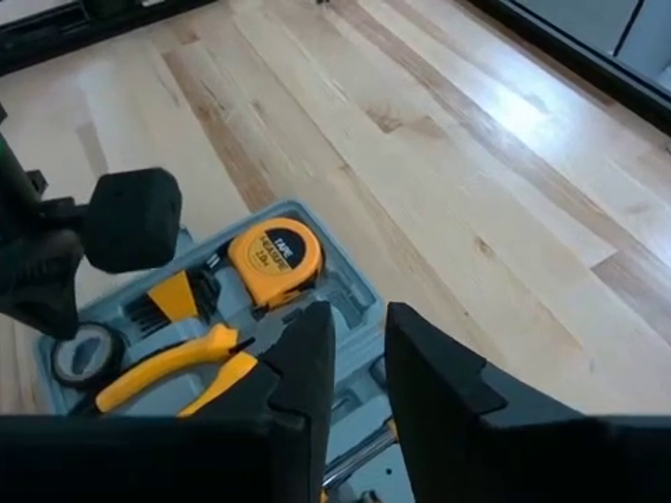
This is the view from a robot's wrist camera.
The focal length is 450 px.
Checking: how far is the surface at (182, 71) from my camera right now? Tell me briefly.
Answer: Roughly 49.1 centimeters.
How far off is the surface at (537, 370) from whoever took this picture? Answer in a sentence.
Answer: It's 28.1 centimeters away.
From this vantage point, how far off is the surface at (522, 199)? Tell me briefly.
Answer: Close to 35.7 centimeters.
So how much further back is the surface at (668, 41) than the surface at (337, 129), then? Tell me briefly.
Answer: by 100.8 centimeters
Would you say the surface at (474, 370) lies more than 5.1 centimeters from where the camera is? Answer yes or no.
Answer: yes
